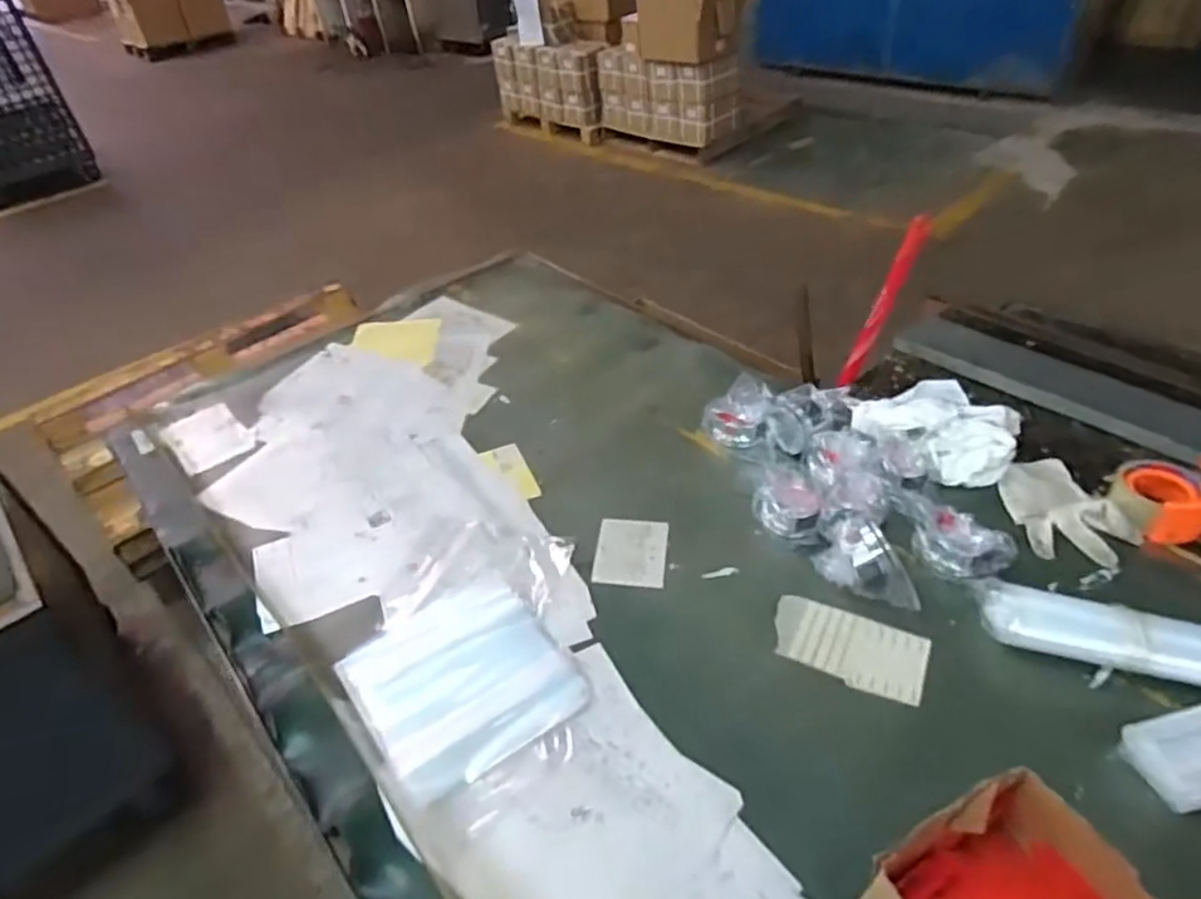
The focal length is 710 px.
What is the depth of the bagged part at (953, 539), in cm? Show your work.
Edge pixels: (889, 494), (1016, 558)
Real size ≈ 16.4 cm
Size in pixels = √((1016 - 889)² + (558 - 494)²) = 142 px
Depth = focal length · real size / size in pixels = 710 · 16.4 / 142 = 82.0 cm
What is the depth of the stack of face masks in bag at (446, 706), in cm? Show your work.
Edge pixels: (375, 743), (546, 629)
Real size ≈ 21.6 cm
Size in pixels = √((546 - 375)² + (743 - 629)²) = 206 px
Depth = focal length · real size / size in pixels = 710 · 21.6 / 206 = 74.4 cm
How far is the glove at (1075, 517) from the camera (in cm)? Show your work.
Edge pixels: (1004, 473), (1118, 564)
Real size ≈ 17.4 cm
Size in pixels = √((1118 - 1004)² + (564 - 473)²) = 146 px
Depth = focal length · real size / size in pixels = 710 · 17.4 / 146 = 84.6 cm
